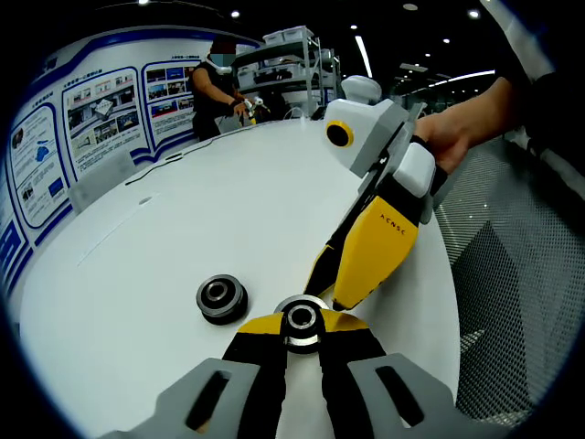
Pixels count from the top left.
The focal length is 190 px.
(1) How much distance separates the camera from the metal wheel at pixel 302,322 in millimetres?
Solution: Depth: 122mm.
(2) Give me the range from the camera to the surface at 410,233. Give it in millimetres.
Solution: 75mm, roughly.
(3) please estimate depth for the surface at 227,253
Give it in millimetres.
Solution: I'd estimate 208mm.
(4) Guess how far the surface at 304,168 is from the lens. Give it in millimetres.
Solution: I'd say 408mm.
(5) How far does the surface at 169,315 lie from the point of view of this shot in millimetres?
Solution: 139mm or so.
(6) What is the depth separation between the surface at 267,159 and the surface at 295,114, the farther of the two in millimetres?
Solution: That's about 1792mm.
